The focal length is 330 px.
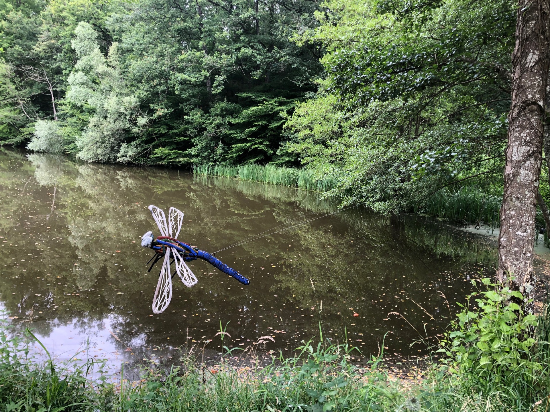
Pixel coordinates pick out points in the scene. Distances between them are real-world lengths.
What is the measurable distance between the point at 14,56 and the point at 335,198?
24.2 meters

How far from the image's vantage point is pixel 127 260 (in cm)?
484

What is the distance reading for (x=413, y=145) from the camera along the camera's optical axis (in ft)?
15.2

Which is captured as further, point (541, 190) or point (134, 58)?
point (134, 58)

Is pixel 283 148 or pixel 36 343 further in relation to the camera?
pixel 283 148

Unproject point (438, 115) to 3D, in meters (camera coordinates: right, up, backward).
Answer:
(3.33, 1.84, -6.77)

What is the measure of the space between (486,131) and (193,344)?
396cm

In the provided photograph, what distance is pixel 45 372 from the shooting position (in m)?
1.93

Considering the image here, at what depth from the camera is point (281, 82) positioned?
17.2 metres

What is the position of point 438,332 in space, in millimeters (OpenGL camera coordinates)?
(1663, -1285, -3375)

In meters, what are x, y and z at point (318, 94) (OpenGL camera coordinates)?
(1.65, 4.27, -12.71)

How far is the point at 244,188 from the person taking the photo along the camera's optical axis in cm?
1227

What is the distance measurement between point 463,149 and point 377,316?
206 cm

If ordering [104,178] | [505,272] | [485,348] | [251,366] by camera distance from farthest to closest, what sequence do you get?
[104,178]
[251,366]
[505,272]
[485,348]

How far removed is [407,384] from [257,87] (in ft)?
54.9

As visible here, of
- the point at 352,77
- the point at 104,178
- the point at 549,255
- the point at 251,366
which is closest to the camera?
the point at 251,366

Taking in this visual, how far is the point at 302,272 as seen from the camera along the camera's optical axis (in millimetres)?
4820

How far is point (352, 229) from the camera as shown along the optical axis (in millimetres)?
7262

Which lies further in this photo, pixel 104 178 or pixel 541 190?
pixel 104 178

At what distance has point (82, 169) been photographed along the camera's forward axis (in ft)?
48.9

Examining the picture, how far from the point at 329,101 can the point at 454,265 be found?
232 inches

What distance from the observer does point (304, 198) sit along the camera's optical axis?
10602 mm

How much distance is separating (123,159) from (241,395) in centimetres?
1699
